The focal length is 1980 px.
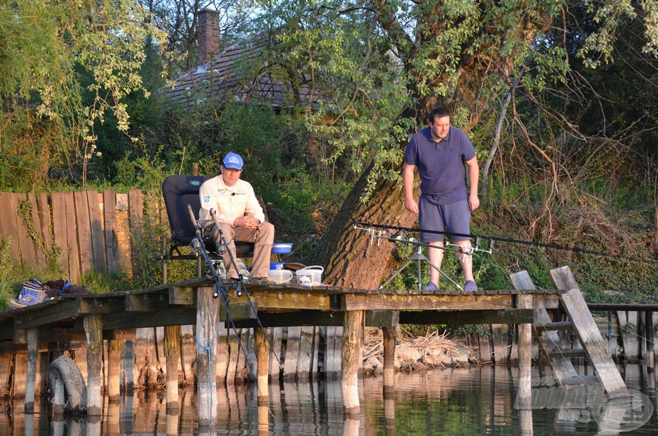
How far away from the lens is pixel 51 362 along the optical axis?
877 inches

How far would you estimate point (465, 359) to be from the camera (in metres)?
30.6

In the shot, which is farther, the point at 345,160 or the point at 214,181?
the point at 345,160

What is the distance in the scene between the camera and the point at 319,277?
59.1 feet

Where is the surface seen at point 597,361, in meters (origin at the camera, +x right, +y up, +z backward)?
(2.77, -1.48, -20.39)

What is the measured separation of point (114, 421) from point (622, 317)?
1298cm

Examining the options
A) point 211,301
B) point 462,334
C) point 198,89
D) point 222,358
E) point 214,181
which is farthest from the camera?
point 198,89

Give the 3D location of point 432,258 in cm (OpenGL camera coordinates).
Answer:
(100, -40, -1917)

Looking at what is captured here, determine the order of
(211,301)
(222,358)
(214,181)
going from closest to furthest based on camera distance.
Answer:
(211,301), (214,181), (222,358)

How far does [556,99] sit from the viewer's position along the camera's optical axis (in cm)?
3797

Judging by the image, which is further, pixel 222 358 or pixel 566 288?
pixel 222 358

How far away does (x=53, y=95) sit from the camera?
74.9 ft

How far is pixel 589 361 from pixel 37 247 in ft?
28.0

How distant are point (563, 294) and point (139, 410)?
4544 millimetres

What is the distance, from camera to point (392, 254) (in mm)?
28219

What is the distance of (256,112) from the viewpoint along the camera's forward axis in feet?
117

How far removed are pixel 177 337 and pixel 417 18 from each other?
5296 millimetres

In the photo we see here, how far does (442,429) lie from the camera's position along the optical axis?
675 inches

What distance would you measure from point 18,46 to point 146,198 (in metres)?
6.63

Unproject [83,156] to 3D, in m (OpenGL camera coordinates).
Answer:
(-3.96, 0.99, -31.86)

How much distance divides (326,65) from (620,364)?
8.66 m

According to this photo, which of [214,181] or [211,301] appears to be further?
[214,181]

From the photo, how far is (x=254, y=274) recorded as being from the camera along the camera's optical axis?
58.3ft
